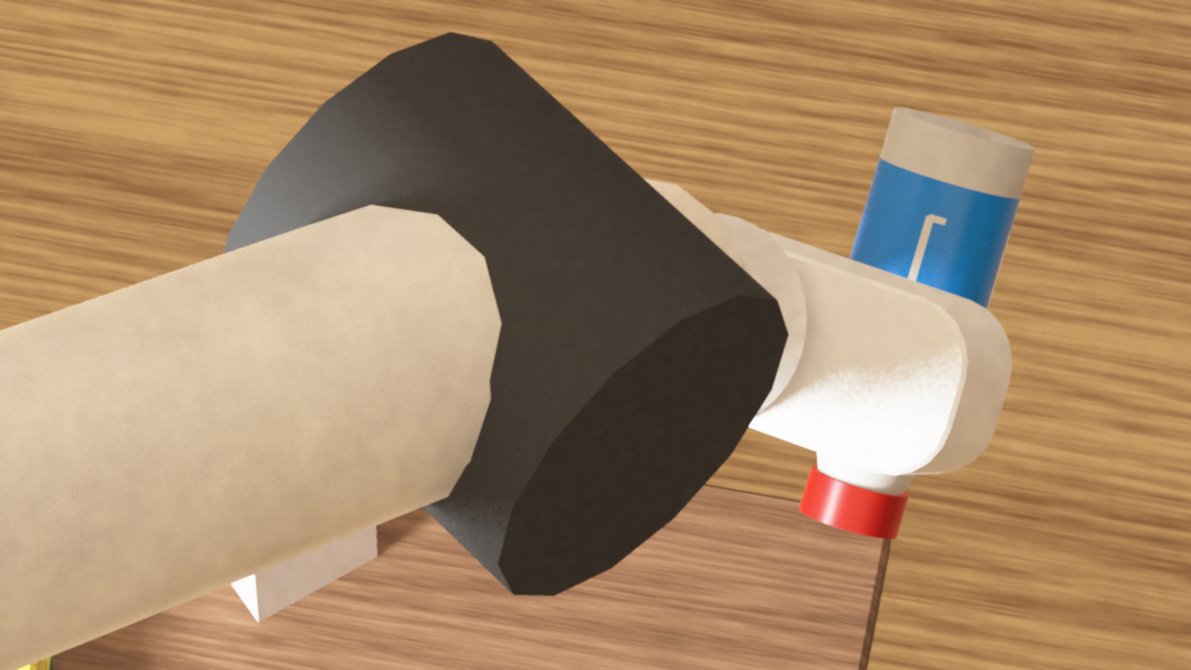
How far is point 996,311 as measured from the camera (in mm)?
2813

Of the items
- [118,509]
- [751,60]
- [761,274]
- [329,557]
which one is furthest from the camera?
[751,60]

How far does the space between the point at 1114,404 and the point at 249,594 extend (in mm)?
1062

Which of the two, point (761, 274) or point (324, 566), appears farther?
point (324, 566)

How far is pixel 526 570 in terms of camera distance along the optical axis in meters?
1.33

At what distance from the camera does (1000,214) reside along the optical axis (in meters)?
1.56

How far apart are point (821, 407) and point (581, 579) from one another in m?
0.12

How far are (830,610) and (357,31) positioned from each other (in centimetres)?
114.5

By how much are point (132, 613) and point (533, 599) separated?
1.898ft

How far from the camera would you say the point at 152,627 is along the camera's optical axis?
1801mm

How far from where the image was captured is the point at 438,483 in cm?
130.2

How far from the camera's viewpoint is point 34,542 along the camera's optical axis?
3.917 feet

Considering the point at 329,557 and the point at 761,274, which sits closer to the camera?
the point at 761,274

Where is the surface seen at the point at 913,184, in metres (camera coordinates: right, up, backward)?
(0.092, 0.043, -1.553)

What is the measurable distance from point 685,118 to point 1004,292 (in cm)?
19.9

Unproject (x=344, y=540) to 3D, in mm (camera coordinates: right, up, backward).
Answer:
(-83, -68, -1793)

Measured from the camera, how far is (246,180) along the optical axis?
285.1 centimetres

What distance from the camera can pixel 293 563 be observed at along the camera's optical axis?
70.26 inches

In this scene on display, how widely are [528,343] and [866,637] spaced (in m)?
0.53

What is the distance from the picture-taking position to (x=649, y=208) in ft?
4.35

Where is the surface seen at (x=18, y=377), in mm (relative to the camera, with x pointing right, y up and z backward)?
(-130, -9, -1211)

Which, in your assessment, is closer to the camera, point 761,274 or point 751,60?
point 761,274

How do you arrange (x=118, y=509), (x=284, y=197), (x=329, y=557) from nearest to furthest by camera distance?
(x=118, y=509) < (x=284, y=197) < (x=329, y=557)
